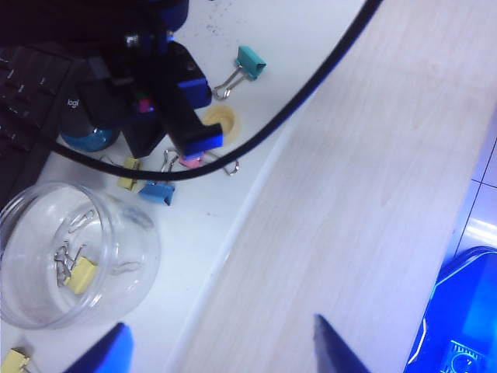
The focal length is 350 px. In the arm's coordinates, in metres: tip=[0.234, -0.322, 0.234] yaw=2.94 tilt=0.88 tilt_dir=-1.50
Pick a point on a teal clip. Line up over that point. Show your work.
Teal clip: pixel (251, 64)
Spot straight below the gripper: (323, 318)
Gap right in the image: about -0.043 m
Gap up in the image: about 0.198 m
Image right, in the arm's axes = (cos(yaw), sin(yaw)) = (cos(2.94), sin(2.94)) = (-0.980, 0.200)
Image up, in the arm's axes = (-sin(yaw), cos(yaw)) = (-0.200, -0.980)
Move = gap right * image right + gap up * image up = -0.043 * (-0.980, 0.200) + 0.198 * (-0.200, -0.980) = (0.003, -0.203) m
Goal = tip + move = (0.234, -0.322) + (0.003, -0.203) = (0.237, -0.525) m
Distance to move = sqrt(0.003^2 + (-0.203)^2) = 0.203 m
Lined up before moving (within 0.02 m)? 0.203 >= 0.02, so no
